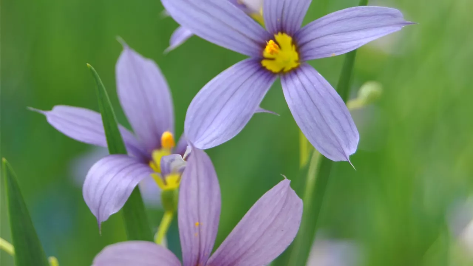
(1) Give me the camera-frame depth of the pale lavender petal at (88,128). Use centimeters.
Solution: 6.2 centimeters
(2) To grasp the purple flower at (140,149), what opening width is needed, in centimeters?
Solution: 1.7 centimeters
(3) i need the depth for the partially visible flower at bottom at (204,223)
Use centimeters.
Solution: 5.4 centimeters
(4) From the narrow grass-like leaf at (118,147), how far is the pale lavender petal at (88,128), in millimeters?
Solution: 6 millimeters
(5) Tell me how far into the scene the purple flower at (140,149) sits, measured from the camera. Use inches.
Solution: 2.7 inches
